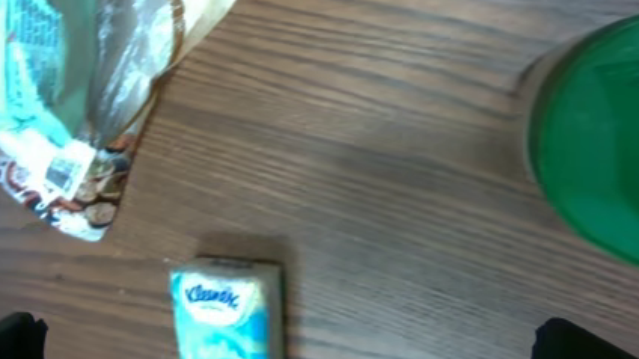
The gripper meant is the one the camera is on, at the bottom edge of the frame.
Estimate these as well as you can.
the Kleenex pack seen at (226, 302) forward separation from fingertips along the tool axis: 11.1cm.
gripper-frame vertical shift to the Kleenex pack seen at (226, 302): Down: 8.6cm.
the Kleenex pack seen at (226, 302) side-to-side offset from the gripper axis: Left: 3.6cm.
